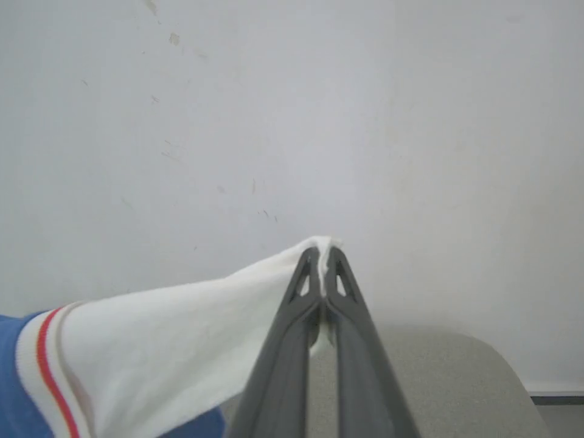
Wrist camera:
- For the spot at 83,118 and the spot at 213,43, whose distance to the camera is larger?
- The spot at 83,118
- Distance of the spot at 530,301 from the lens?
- Approx. 50.4 centimeters
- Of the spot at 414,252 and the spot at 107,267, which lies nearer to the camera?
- The spot at 414,252
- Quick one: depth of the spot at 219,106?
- Approx. 50.9 centimeters
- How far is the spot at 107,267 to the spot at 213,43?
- Approx. 51.9 centimeters
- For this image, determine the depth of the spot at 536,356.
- Approx. 54.0 centimeters
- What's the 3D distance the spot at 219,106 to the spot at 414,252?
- Approx. 41.4 centimeters
